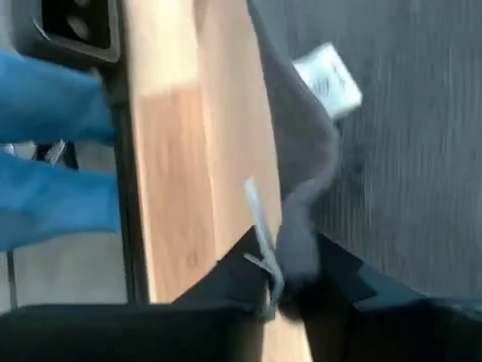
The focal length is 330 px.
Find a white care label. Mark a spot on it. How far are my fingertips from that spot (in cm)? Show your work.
Where the fingertips would meet: at (282, 237), depth ≈ 10.9 cm
White care label: at (328, 81), depth ≈ 13.2 cm
Ahead = object depth − fingertip depth = 13.2 − 10.9 = 2.3 cm
Right of the fingertips ≈ 2.1 cm
Down from the fingertips ≈ -5.9 cm
Total distance = √(ahead² + right² + down²) = √(2.3² + 2.1² + (-5.9)²) = 6.7 cm
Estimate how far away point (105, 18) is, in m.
0.185
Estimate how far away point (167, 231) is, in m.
0.184
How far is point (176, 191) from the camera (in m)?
0.179
